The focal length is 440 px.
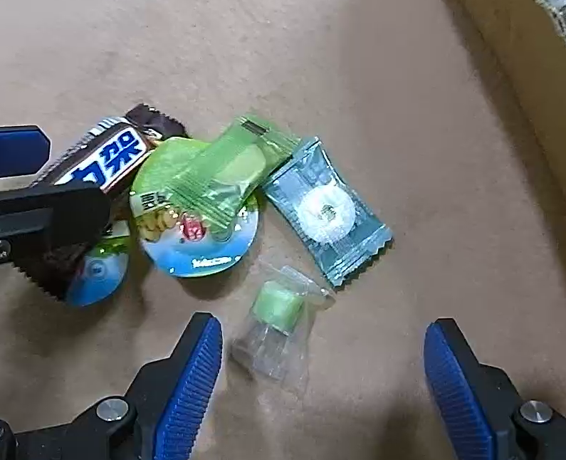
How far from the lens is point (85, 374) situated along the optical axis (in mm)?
141

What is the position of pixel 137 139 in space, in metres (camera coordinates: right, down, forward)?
(-0.048, -0.029, 0.135)

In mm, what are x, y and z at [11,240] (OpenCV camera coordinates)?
(-63, 3, 88)

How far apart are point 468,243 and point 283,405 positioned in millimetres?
74

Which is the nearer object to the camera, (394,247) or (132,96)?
(394,247)

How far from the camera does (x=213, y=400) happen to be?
130 millimetres

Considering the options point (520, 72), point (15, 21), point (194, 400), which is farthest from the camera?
point (15, 21)

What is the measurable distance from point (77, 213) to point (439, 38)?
130 mm

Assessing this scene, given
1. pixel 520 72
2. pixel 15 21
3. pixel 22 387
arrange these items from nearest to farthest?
pixel 520 72 → pixel 22 387 → pixel 15 21

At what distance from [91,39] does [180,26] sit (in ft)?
0.16

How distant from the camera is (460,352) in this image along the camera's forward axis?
0.09m

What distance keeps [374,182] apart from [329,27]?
0.06 meters

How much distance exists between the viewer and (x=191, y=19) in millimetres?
163

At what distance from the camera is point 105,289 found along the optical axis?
0.14 m

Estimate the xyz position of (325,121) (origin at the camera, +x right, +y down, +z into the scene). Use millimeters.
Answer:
(14, -36, 140)

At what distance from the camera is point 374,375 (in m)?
0.12

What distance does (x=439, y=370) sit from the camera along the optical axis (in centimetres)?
9.7

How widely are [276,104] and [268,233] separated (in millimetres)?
45

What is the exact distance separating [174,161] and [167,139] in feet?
0.04

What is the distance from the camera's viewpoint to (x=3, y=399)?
0.15m

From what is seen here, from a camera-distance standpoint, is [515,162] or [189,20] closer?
[515,162]

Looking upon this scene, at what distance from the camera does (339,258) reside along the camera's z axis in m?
0.13

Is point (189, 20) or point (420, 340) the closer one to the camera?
point (420, 340)
